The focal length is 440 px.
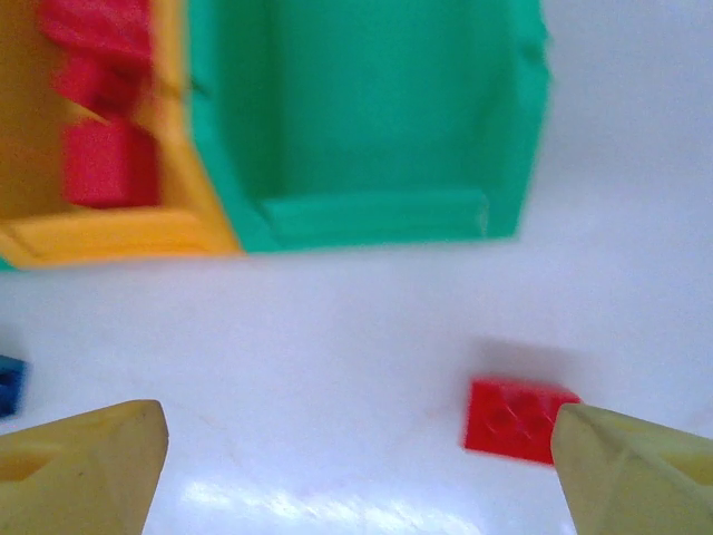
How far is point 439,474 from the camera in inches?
8.53

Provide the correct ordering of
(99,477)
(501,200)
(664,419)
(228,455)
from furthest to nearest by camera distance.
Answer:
(228,455)
(664,419)
(501,200)
(99,477)

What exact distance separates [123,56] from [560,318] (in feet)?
0.778

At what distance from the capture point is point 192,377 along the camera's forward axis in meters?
0.237

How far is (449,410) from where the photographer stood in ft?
0.710

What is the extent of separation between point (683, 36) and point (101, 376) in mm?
343

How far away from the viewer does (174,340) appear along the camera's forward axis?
23.8 centimetres

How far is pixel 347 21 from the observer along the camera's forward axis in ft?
0.727

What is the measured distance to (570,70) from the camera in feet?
0.687

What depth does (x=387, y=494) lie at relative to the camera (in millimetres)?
220

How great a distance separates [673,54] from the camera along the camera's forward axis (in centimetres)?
20.3

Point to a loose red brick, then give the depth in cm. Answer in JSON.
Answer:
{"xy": [515, 418], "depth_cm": 19.0}

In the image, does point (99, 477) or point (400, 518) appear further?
point (400, 518)

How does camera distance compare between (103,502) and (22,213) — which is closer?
(103,502)

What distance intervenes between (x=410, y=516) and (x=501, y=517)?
0.146 feet

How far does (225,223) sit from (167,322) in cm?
8.7

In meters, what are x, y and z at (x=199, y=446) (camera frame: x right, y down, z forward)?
(-0.084, 0.097, 0.235)

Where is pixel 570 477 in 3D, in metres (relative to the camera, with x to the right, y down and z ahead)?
(0.044, 0.043, 0.088)
